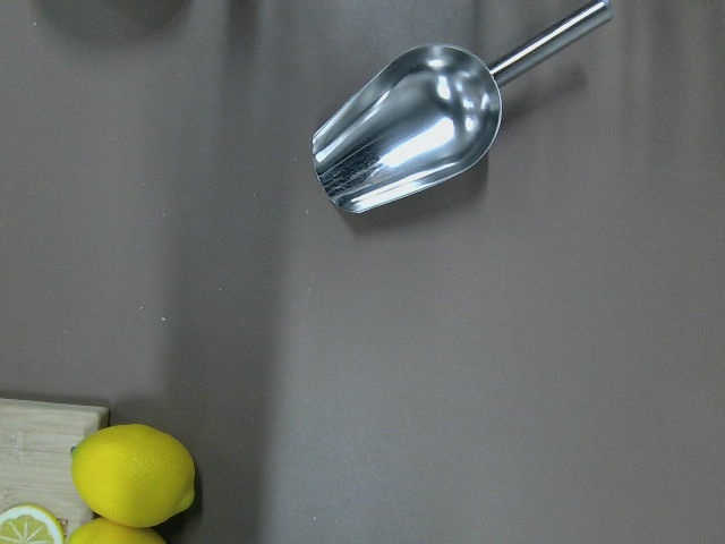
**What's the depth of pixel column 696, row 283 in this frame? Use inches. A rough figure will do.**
approx. 16 inches

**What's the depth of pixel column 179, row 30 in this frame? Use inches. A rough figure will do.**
approx. 17 inches

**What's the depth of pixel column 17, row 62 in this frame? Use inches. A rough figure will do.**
approx. 17 inches

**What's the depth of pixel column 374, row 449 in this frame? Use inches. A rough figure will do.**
approx. 16 inches

